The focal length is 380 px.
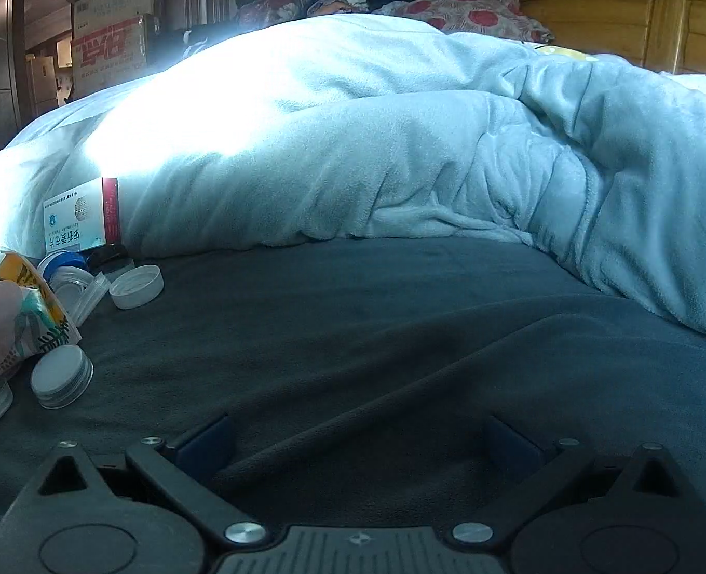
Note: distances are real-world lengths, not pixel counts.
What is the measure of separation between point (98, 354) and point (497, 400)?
0.210 m

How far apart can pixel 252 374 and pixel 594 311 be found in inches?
7.42

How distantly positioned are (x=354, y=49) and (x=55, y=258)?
0.308 metres

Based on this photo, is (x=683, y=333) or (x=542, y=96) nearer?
(x=683, y=333)

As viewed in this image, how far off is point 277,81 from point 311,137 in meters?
0.081

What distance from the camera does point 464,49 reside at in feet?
1.010

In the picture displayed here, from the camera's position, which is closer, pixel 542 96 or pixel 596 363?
pixel 596 363

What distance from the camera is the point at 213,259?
0.878ft

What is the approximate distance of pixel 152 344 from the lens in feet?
0.623

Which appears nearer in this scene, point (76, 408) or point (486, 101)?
point (76, 408)

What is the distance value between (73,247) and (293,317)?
24.4 cm

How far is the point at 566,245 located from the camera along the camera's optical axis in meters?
0.253

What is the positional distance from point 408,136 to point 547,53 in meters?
0.195

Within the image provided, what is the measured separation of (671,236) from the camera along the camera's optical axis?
18.1 cm

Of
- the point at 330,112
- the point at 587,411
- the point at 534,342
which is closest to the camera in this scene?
the point at 587,411

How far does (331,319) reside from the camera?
198 millimetres

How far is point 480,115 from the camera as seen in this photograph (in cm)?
28.6

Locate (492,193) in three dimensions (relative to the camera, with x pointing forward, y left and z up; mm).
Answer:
(282, -107, 74)

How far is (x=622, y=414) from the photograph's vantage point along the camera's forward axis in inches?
5.12

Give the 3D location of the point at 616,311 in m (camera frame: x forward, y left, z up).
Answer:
(0.195, -0.158, -0.011)

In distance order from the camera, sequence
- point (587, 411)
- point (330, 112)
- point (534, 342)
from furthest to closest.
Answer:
point (330, 112)
point (534, 342)
point (587, 411)

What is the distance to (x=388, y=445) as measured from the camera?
129 millimetres

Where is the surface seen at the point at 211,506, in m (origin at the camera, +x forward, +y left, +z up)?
(0.059, 0.026, -0.039)
